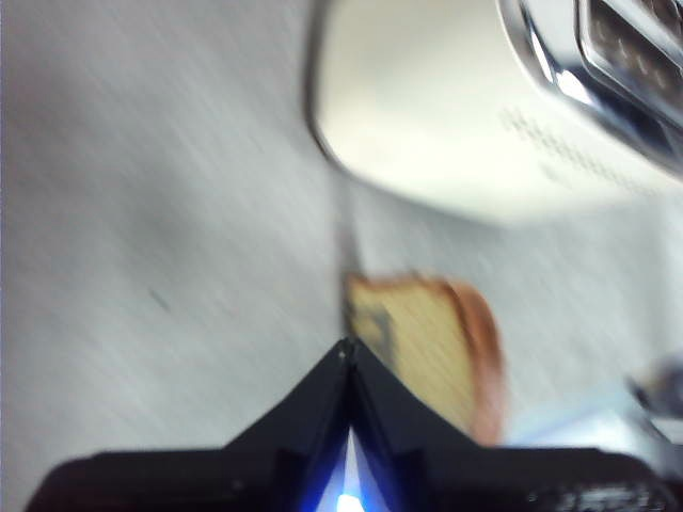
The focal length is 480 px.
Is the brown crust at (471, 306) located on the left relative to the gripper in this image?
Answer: No.
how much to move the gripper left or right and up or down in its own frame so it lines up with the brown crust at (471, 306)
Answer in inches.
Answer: right: 2.7 / down: 2.1
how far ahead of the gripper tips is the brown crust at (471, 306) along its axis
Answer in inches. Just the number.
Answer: 5.3
